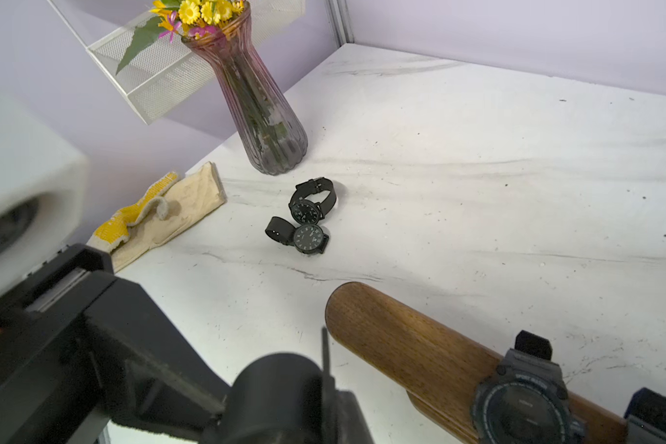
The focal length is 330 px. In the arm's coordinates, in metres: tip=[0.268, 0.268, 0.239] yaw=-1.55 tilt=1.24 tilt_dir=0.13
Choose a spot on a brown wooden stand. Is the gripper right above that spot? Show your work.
Brown wooden stand: pixel (426, 357)
Spot straight below the gripper: (323, 410)
Gap right in the image: about 0.033 m
Gap up in the image: about 0.064 m
Image right, in the arm's axes = (cos(yaw), sin(yaw)) = (cos(-1.55), sin(-1.55)) = (0.021, -1.000)
Image up, in the arm's axes = (-sin(yaw), cos(yaw)) = (1.000, 0.021)
Move = gap right * image right + gap up * image up = 0.033 * (0.021, -1.000) + 0.064 * (1.000, 0.021) = (0.065, -0.032) m
Goal = tip + move = (0.268, 0.268) + (0.065, -0.032) = (0.333, 0.236) m
Distance to move = sqrt(0.065^2 + (-0.032)^2) = 0.072 m
Lined up (within 0.02 m)? 0.072 >= 0.02, so no
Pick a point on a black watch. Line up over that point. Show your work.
Black watch: pixel (530, 430)
Spot straight below the gripper: (323, 410)
Gap right in the image: about 0.078 m
Gap up in the image: about 0.018 m, ignoring height (the point only appears below the landing spot because of the viewpoint)
Image right, in the arm's axes = (cos(yaw), sin(yaw)) = (cos(-1.55), sin(-1.55)) = (0.021, -1.000)
Image up, in the arm's axes = (-sin(yaw), cos(yaw)) = (1.000, 0.021)
Move = gap right * image right + gap up * image up = 0.078 * (0.021, -1.000) + 0.018 * (1.000, 0.021) = (0.020, -0.078) m
Goal = tip + move = (0.268, 0.268) + (0.020, -0.078) = (0.288, 0.190) m
Distance to move = sqrt(0.020^2 + (-0.078)^2) = 0.081 m
Lined up before the move (within 0.02 m)? 0.081 >= 0.02, so no
